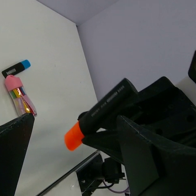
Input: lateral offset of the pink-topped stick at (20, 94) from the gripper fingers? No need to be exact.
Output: Estimate: 0.16 m left.
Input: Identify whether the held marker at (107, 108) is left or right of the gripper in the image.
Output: Right!
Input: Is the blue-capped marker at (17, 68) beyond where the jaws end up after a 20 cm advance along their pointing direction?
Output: yes
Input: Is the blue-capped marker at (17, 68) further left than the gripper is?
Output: yes
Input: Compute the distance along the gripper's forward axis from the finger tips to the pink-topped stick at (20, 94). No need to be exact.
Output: About 0.20 m, forward only.
